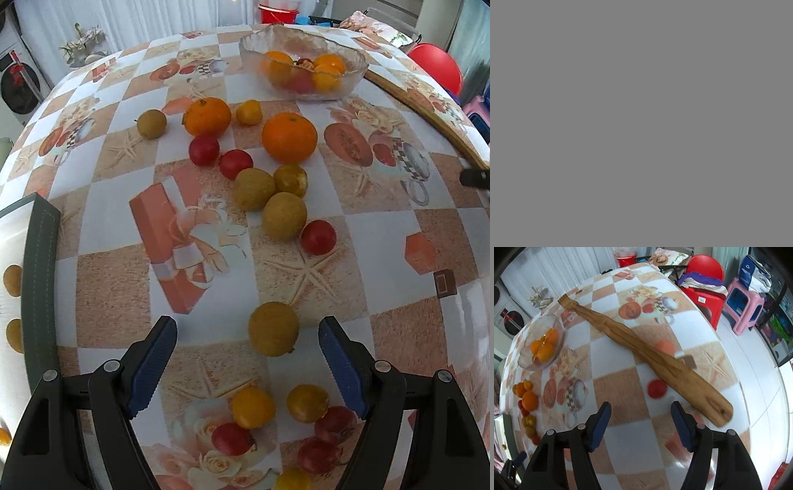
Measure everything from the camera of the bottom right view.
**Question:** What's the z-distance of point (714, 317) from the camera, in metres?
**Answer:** Roughly 0.660 metres from the viewpoint.

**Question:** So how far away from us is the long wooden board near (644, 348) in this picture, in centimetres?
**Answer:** It's roughly 13.8 centimetres from the lens.

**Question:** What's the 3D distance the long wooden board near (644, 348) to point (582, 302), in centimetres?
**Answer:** I get 23.5 centimetres.

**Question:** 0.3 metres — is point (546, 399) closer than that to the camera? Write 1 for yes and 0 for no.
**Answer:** 1

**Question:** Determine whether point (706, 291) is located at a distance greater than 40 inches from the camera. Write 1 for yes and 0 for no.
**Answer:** 0

